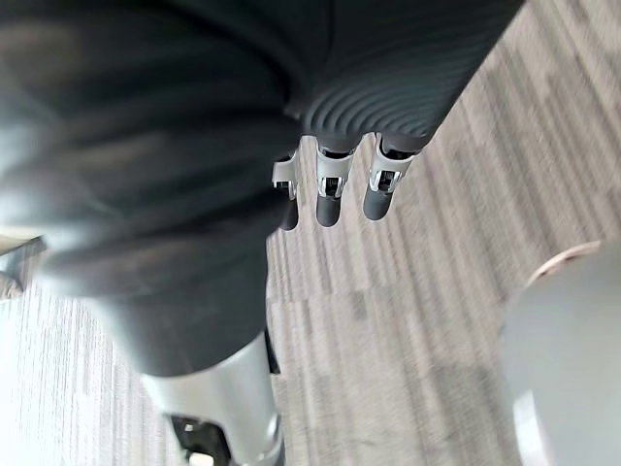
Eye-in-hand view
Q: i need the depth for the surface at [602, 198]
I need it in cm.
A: 45.9 cm
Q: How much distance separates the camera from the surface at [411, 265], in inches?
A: 22.7 in
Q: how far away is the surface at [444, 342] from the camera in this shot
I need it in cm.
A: 53.0 cm
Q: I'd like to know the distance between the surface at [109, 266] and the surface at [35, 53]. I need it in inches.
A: 1.1 in
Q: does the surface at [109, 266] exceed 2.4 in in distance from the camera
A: no
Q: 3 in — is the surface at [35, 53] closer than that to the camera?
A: yes
